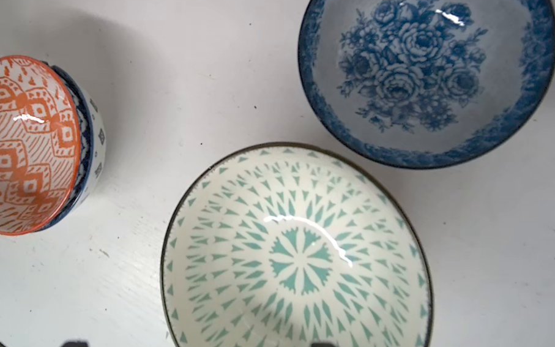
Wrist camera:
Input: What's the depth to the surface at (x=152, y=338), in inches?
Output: 12.4 in, roughly.
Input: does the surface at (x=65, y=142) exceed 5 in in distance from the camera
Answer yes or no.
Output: yes
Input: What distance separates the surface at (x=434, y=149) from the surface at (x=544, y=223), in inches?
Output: I get 3.1 in.
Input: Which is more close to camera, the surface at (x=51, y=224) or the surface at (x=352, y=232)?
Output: The surface at (x=352, y=232) is in front.
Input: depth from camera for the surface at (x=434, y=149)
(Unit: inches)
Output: About 9.6 in.
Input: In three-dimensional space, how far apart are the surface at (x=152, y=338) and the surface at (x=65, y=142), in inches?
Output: About 6.2 in apart.
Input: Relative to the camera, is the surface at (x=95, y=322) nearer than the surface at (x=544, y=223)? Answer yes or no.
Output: no
